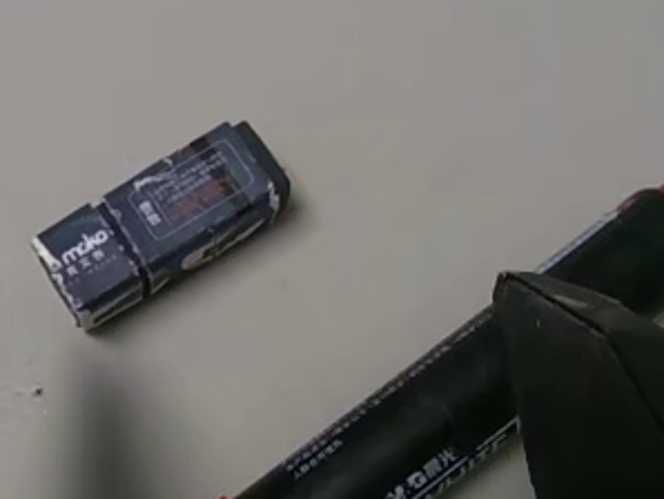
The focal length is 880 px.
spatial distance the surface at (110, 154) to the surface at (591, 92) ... 8.7 centimeters
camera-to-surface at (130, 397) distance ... 14.2 centimeters
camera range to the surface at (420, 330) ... 15.1 centimeters
